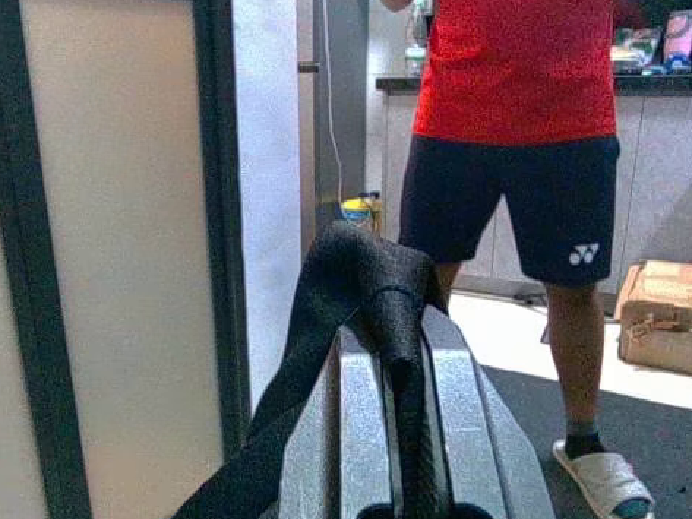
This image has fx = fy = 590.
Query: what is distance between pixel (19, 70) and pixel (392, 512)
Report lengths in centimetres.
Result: Roughly 79.9 cm in a straight line.
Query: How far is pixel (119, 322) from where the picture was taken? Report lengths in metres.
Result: Close to 0.879 m.
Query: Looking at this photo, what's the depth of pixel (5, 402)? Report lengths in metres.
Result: 0.764 m.
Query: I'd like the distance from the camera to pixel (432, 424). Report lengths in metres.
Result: Roughly 0.079 m from the viewpoint.
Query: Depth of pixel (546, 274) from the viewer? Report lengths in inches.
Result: Around 43.2 in.
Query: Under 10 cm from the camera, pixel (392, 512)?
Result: yep
